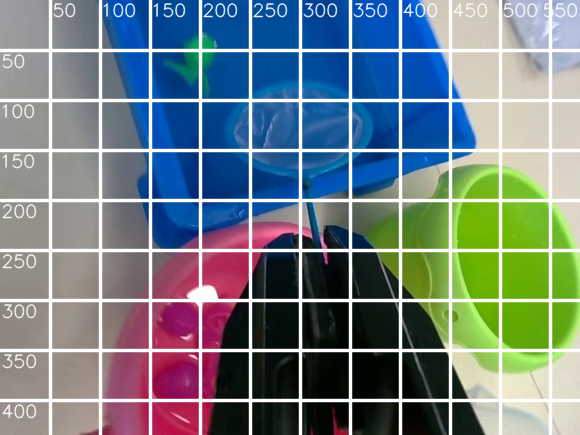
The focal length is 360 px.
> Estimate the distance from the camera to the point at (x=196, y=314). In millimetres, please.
199
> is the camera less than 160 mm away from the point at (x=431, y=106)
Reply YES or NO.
NO
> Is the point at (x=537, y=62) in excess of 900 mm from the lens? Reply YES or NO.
NO
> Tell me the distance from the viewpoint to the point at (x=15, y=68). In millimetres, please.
207
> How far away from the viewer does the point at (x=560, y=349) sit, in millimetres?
195
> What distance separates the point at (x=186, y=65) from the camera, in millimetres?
228
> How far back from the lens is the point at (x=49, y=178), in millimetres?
202
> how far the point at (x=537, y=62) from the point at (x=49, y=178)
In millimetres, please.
538
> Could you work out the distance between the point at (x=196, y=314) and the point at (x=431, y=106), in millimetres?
221
